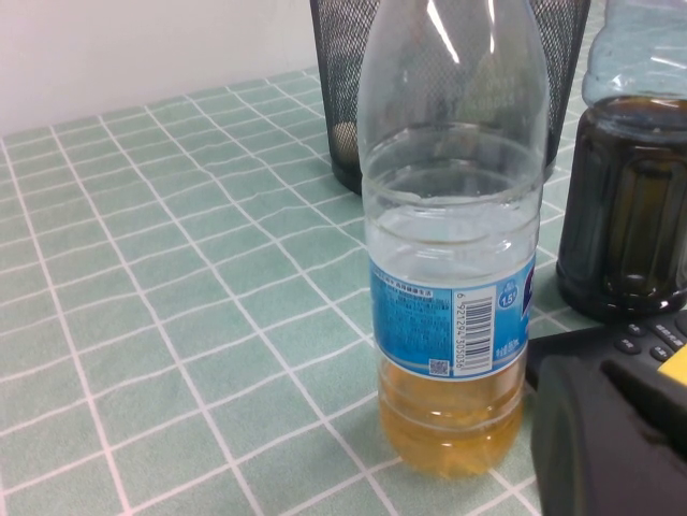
> Please determine whether the point at column 292, row 305 is closer to the camera than the point at column 465, row 366. Yes or no?
No.
> Which of these is closer to the viewer: the point at column 331, row 245 or the point at column 81, row 116?
Going with the point at column 331, row 245.
> Could you check if the point at column 630, row 127 is closer to the camera than 10cm? Yes or no?
No.
> What's the range from the camera to the point at column 520, row 459?
Around 27.4cm.
